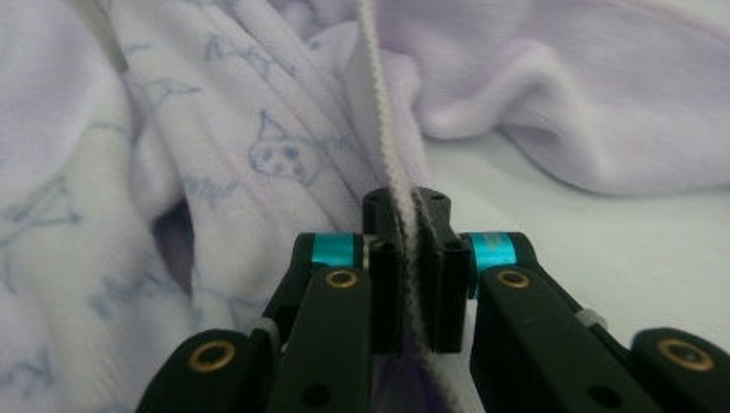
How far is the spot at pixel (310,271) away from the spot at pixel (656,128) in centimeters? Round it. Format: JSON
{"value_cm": 15}
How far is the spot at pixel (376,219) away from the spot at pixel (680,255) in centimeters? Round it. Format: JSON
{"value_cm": 12}
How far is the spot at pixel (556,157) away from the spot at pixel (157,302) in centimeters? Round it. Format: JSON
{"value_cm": 16}
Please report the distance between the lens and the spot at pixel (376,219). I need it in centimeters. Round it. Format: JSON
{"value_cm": 10}
